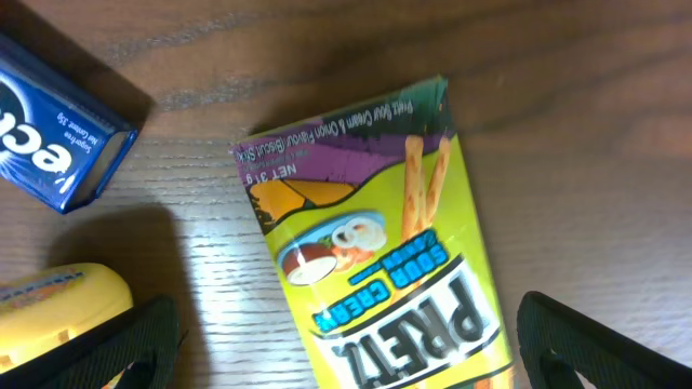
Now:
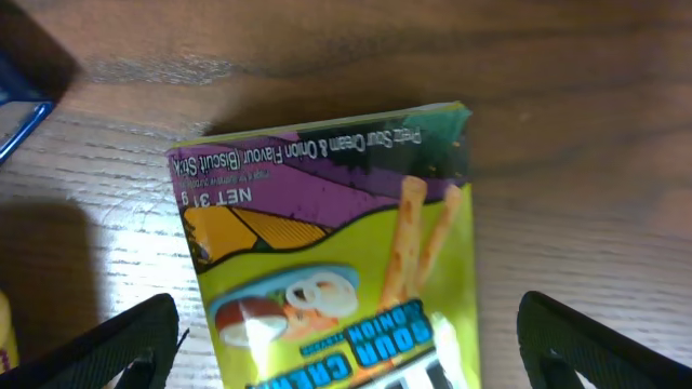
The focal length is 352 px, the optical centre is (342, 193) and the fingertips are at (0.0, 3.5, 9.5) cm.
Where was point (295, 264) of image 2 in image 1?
[335, 215]
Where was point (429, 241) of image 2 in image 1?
[432, 183]
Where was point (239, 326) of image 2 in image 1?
[301, 269]
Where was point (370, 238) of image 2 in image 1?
[387, 187]
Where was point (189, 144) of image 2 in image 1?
[246, 140]
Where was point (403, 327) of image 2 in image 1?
[424, 252]
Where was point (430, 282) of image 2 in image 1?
[439, 214]
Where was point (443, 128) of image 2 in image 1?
[429, 96]
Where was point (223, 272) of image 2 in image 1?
[283, 229]
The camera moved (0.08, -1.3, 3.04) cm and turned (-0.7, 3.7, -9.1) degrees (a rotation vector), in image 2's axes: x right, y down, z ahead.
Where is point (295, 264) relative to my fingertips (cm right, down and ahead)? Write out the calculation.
Same point in image 1: (335, 215)
Lens distortion: small
Without the rotation = (335, 215) rotated by (0.7, -3.7, 9.1) degrees = (309, 208)
Disparity in y = 208 - 264 = -56 px
Pixels from centre = 208 - 193 = 15 px
Depth = (focal length * move down - pixels from centre * move ahead) / disparity = (352 * (-1.3) - 15 * 3.04) / (-56) = (-457.6 - 45.6) / (-56) = -503.2 / (-56) = 9.0 cm
Right of the camera = (x - centre x) * depth / focal length = (295 - 342) * 9.0 / 352 = -1.2 cm
Down from the camera = (y - centre y) * depth / focal length = (264 - 193) * 9.0 / 352 = 1.8 cm
Offset = (right, down, depth) - fingertips = (-1.2, 1.8, 9.0) - (0.0, 3.5, 9.5) = (-1.2, -1.7, -0.5) cm
Between the fingers? maybe
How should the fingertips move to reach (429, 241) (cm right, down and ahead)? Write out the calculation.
Same point in image 1: (432, 183)
Lens distortion: small
Without the rotation = (432, 183) rotated by (0.7, -3.7, 9.1) degrees = (409, 191)
Disparity in y = 191 - 241 = -50 px
Pixels from centre = 191 - 193 = -2 px
Depth = (focal length * move down - pixels from centre * move ahead) / disparity = (352 * (-1.3) - (-2) * 3.04) / (-50) = (-457.6 - (-6.08)) / (-50) = -451.52 / (-50) = 9.0 cm
Right of the camera = (x - centre x) * depth / focal length = (429 - 342) * 9.0 / 352 = 2.2 cm
Down from the camera = (y - centre y) * depth / focal length = (241 - 193) * 9.0 / 352 = 1.2 cm
Offset = (right, down, depth) - fingertips = (2.2, 1.2, 9.0) - (0.0, 3.5, 9.5) = (2.2, -2.3, -0.5) cm
Between the fingers? no
